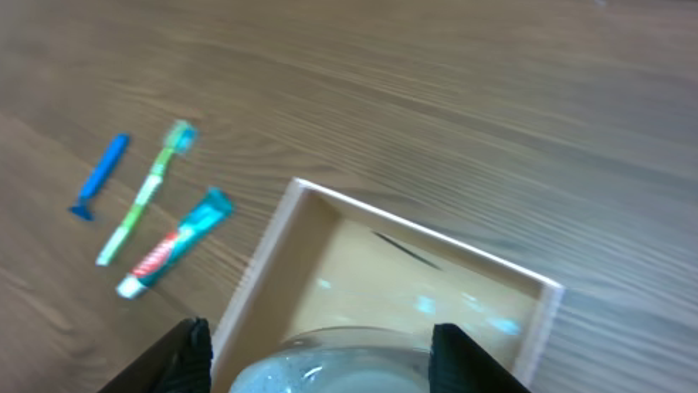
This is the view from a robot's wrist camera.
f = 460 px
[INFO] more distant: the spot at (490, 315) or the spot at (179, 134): spot at (179, 134)
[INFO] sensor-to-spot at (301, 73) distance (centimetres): 50.8
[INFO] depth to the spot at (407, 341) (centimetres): 38.5
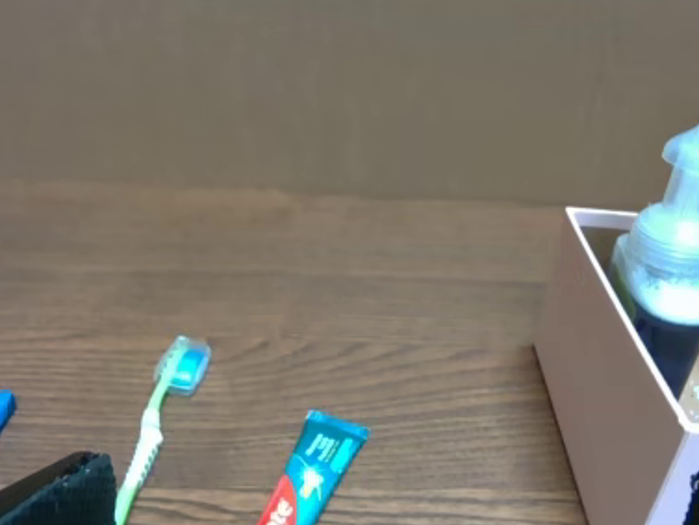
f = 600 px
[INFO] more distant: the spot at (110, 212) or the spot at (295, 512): spot at (110, 212)
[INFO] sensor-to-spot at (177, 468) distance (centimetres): 30.7
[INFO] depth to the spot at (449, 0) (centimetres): 52.4
